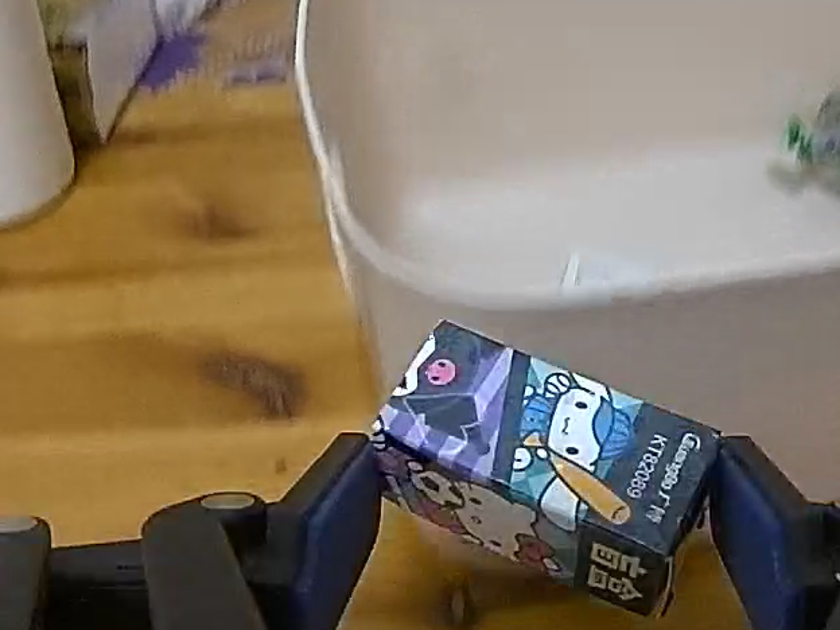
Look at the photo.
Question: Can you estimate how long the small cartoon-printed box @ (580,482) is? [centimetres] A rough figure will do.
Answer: 5 cm

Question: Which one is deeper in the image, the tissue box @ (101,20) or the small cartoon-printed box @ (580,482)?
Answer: the tissue box

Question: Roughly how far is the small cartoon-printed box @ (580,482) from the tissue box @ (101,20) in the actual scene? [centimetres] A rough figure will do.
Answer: 38 cm

